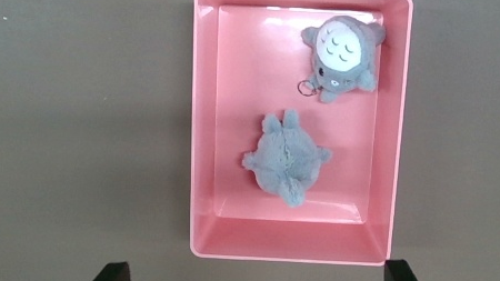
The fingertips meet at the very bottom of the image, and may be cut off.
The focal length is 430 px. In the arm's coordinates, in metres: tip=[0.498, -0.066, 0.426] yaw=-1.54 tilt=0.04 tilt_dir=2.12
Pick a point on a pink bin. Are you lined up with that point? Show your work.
Pink bin: at (252, 57)
Going straight down, the gripper lands at: (285, 116)
Gap right in the picture ≈ -0.044 m
Gap up in the picture ≈ 0.076 m
Picture right, in the arm's axes = (cos(yaw), sin(yaw)) = (cos(-1.54), sin(-1.54)) = (0.031, -1.000)
Picture up, in the arm's axes = (-sin(yaw), cos(yaw)) = (1.000, 0.031)
Move = gap right · picture right + gap up · picture up = -0.044 · (0.031, -1.000) + 0.076 · (1.000, 0.031) = (0.075, 0.046) m
New position = tip + move = (0.498, -0.066) + (0.075, 0.046) = (0.573, -0.020) m
Distance to move = √(0.075² + 0.046²) = 0.088 m
Lined up (within 0.02 m)? 0.088 ≥ 0.02, so no
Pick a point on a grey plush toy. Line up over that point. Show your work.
Grey plush toy: at (287, 160)
Going straight down, the gripper lands at: (285, 116)
Gap right in the picture ≈ 0.002 m
Gap up in the picture ≈ -0.050 m
Picture right, in the arm's axes = (cos(yaw), sin(yaw)) = (cos(-1.54), sin(-1.54)) = (0.031, -1.000)
Picture up, in the arm's axes = (-sin(yaw), cos(yaw)) = (1.000, 0.031)
Move = gap right · picture right + gap up · picture up = 0.002 · (0.031, -1.000) + (-0.050) · (1.000, 0.031) = (-0.050, -0.004) m
New position = tip + move = (0.498, -0.066) + (-0.050, -0.004) = (0.448, -0.070) m
Distance to move = √((-0.050)² + (-0.004)²) = 0.050 m
Lined up before moving (within 0.02 m)? 0.050 ≥ 0.02, so no
